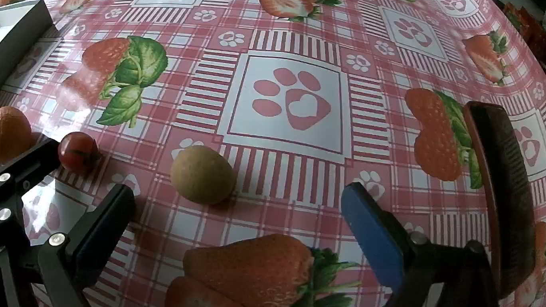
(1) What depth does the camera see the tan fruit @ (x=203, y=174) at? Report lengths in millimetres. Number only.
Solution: 98
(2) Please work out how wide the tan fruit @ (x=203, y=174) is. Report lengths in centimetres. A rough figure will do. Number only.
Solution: 3
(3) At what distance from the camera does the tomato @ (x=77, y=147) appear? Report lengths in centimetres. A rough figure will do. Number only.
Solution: 11
